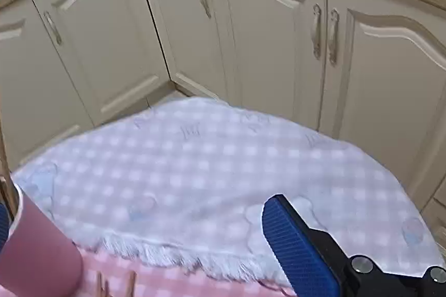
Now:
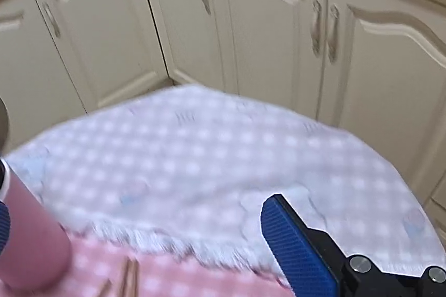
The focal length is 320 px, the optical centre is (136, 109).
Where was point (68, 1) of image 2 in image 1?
[69, 8]
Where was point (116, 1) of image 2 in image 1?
[116, 7]
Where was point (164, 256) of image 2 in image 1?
[173, 269]
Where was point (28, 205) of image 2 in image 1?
[39, 222]
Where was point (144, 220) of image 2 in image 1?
[153, 235]
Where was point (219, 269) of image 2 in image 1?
[226, 281]
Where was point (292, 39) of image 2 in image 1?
[293, 43]
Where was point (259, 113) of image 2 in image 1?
[262, 125]
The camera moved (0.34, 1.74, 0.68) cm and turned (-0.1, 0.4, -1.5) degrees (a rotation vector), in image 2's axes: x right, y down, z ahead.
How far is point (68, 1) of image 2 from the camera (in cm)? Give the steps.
Match in image 1: (69, 8)
Lens distortion: too large to triangulate
Depth ≈ 112.3 cm
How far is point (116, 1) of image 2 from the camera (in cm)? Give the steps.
Match in image 1: (116, 7)
Lens distortion: too large to triangulate
Depth ≈ 122.1 cm
